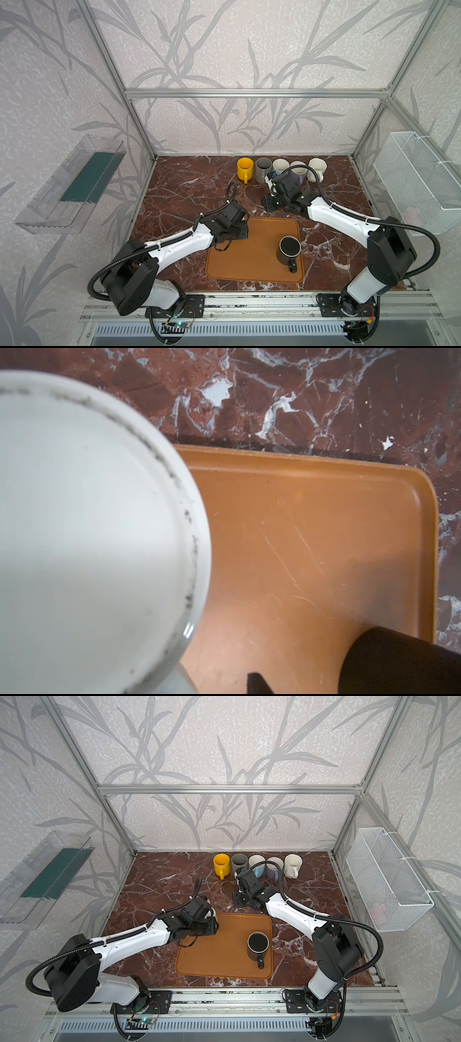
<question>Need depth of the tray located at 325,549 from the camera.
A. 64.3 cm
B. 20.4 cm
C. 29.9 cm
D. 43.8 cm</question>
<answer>B</answer>
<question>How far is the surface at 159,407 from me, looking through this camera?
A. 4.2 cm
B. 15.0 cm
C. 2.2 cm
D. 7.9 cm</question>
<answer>B</answer>
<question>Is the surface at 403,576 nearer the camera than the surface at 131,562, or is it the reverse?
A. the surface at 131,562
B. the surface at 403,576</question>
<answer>A</answer>
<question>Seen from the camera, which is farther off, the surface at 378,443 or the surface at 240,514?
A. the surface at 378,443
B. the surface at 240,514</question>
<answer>A</answer>
